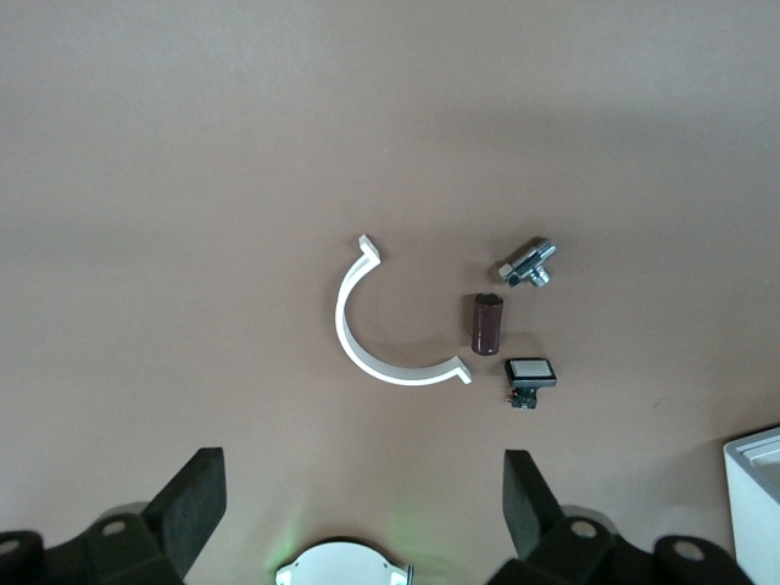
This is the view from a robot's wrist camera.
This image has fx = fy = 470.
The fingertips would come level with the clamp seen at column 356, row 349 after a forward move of 34.6cm.
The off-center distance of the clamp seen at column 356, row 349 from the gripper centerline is 3.1cm left.
